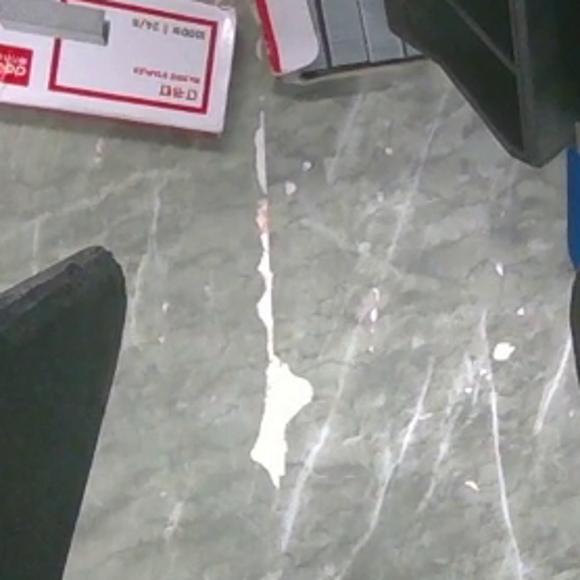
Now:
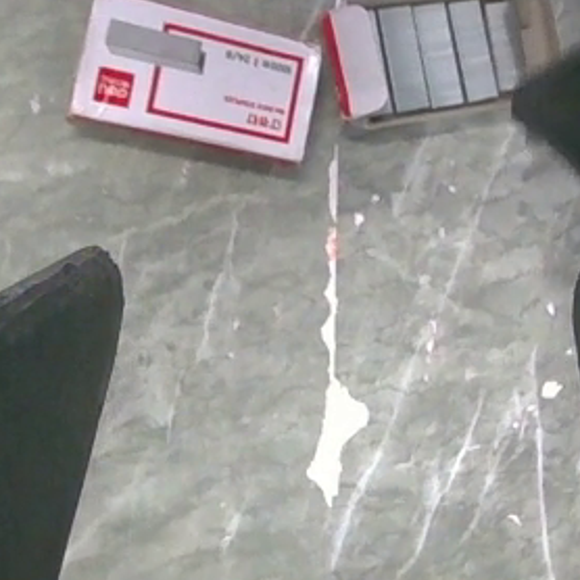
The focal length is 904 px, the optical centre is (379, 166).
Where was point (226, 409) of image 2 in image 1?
[160, 396]
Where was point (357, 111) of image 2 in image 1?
[288, 67]
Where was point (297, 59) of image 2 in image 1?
[210, 23]
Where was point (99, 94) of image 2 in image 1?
out of view
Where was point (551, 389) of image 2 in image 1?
[503, 350]
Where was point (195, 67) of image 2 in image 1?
[98, 38]
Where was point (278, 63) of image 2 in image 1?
[190, 29]
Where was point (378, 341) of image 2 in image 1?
[318, 314]
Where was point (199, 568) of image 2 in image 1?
[142, 560]
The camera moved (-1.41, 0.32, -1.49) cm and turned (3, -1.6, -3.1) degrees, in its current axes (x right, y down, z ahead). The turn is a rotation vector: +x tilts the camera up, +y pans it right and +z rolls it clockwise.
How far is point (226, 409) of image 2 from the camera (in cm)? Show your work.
Match in image 1: (160, 396)
Lens distortion: small
Corrected for the turn = (160, 396) rotated by (-3, 1.6, 3.1) degrees = (170, 434)
Parallax in x = 170 - 226 = -56 px
Pixels from centre = 170 - 379 = -209 px
Depth = (focal length * move right - pixels from centre * move ahead) / parallax = (904 * (-1.41) - (-209) * (-1.49)) / (-56) = (-1274.64 - 311.41) / (-56) = -1586.05 / (-56) = 28.3 cm
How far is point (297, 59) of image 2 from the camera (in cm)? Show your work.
Match in image 1: (210, 23)
Lens distortion: small
Corrected for the turn = (210, 23) rotated by (-3, 1.6, 3.1) degrees = (244, 64)
Parallax in x = 244 - 297 = -53 px
Pixels from centre = 244 - 379 = -135 px
Depth = (focal length * move right - pixels from centre * move ahead) / parallax = (904 * (-1.41) - (-135) * (-1.49)) / (-53) = (-1274.64 - 201.15) / (-53) = -1475.79 / (-53) = 27.8 cm
